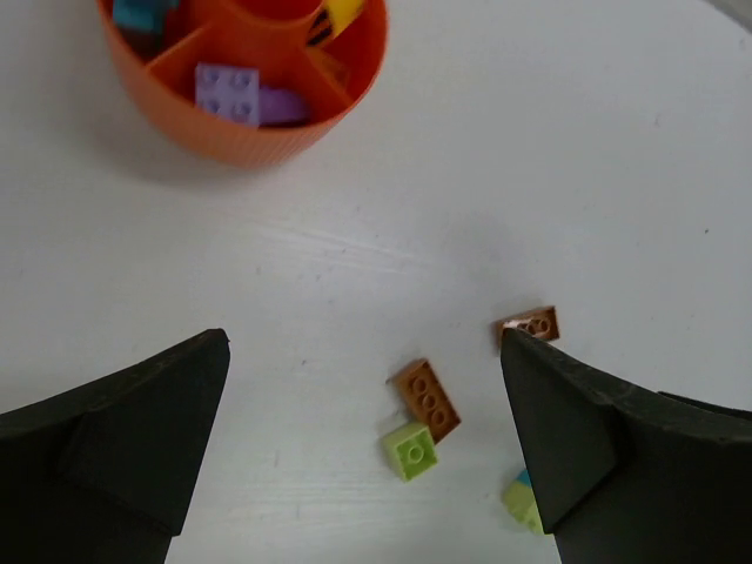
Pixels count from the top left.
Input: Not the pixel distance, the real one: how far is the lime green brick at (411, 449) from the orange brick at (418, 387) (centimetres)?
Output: About 4.8 centimetres apart.
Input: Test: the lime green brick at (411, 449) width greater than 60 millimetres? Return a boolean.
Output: false
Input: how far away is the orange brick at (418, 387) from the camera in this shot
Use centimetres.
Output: The camera is 36.7 centimetres from the orange brick at (418, 387).
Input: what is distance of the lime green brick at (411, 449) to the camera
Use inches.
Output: Approximately 13.6 inches.
